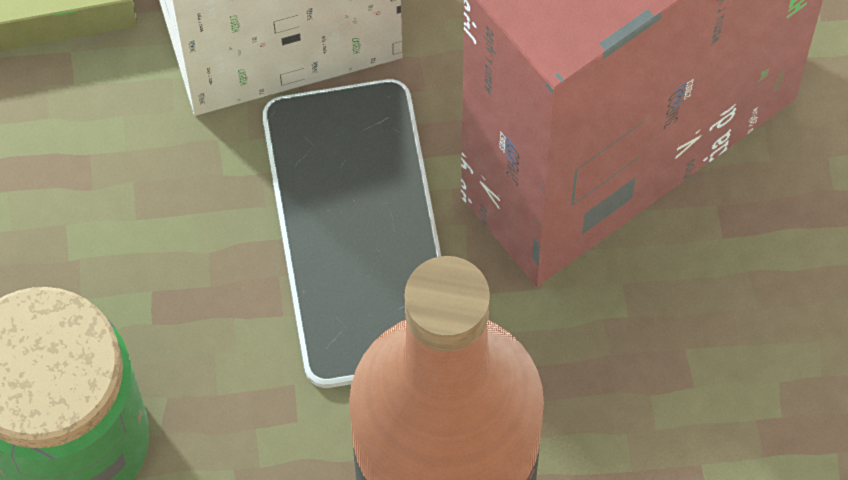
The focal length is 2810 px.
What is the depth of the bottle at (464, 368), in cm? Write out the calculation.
Real size ~ 7.0 cm
Endpoints: (356, 368), (535, 368)
Apparent size = 535 - 356 = 179 px
Depth = focal length * real size / apparent size = 2810 * 7.0 / 179 = 109.9 cm
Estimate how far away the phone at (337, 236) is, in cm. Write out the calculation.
Real size ~ 7.1 cm
Endpoints: (284, 245), (433, 220)
Apparent size = sqrt((433 - 284)**2 + (245 - 220)**2) = 151 px
Depth = focal length * real size / apparent size = 2810 * 7.1 / 151 = 132.1 cm
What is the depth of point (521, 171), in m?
1.221
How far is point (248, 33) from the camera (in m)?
1.287
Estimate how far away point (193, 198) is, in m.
1.333
